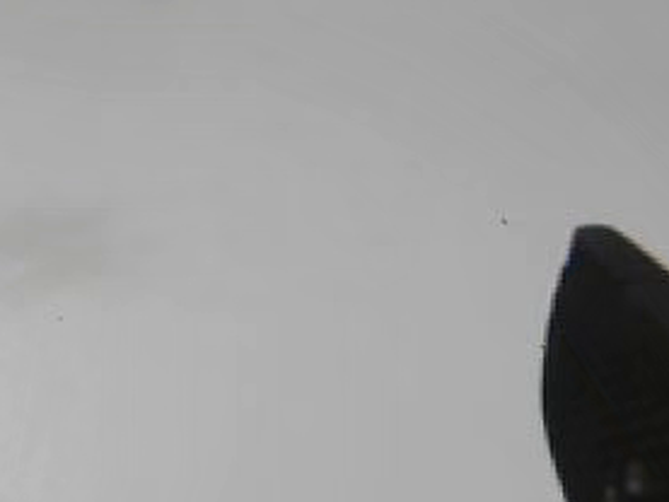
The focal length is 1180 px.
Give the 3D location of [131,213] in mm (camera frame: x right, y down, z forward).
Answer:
(-66, -12, 382)

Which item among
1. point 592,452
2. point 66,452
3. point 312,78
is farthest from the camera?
point 312,78

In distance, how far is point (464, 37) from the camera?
42.6 cm

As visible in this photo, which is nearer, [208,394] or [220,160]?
[208,394]

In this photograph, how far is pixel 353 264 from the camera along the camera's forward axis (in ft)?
1.236

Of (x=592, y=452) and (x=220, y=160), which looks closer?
(x=592, y=452)

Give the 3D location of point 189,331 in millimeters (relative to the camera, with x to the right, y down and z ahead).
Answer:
(-44, 24, 362)

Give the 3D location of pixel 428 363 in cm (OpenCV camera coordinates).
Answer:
(2.8, 3.3, 36.1)

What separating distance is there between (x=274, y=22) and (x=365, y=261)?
0.341 feet

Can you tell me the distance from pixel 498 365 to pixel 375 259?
4.9 centimetres

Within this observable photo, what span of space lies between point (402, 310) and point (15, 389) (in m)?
0.117

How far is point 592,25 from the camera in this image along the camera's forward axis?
43.2 cm

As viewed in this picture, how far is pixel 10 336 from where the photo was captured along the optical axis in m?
0.358

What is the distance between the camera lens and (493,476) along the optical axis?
0.344 meters

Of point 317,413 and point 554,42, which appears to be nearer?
point 317,413

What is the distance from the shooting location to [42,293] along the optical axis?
1.200 ft

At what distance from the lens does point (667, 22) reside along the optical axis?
0.435 meters

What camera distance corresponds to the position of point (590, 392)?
11.3 cm

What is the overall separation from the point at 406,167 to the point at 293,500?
117 mm

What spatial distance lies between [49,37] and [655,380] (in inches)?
13.92

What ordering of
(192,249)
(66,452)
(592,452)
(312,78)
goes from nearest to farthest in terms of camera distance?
(592,452)
(66,452)
(192,249)
(312,78)

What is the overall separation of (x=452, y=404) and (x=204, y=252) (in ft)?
0.292

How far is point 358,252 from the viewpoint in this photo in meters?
0.379
